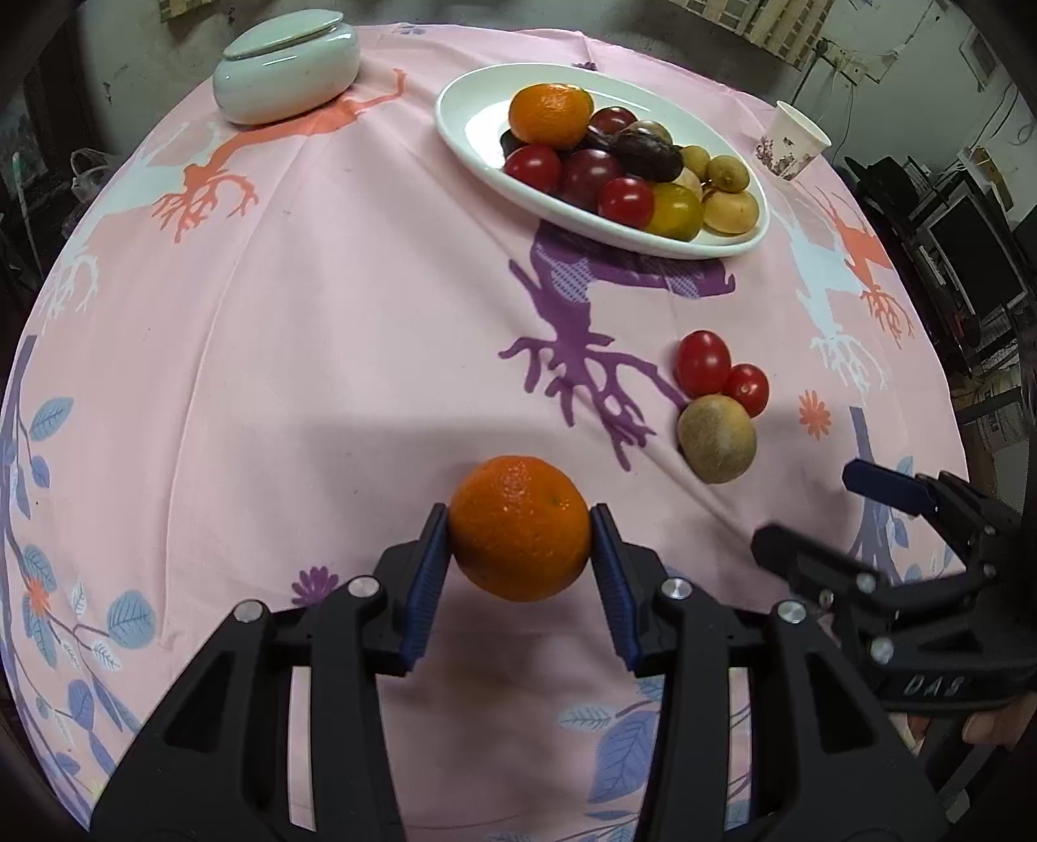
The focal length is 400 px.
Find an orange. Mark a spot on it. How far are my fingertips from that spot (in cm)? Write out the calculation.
Where the fingertips would meet: at (518, 516), depth ≈ 13.1 cm
Orange: at (519, 536), depth ≈ 10.0 cm
Ahead = object depth − fingertip depth = 10.0 − 13.1 = -3.1 cm
Right of the fingertips ≈ 0.0 cm
Down from the fingertips ≈ -0.3 cm
Distance = √(ahead² + right² + down²) = √((-3.1)² + 0.0² + (-0.3)²) = 3.1 cm
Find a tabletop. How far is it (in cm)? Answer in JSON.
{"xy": [323, 337], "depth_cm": 16.4}
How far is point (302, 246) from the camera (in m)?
0.178
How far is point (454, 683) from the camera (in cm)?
12.6
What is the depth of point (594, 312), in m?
0.197
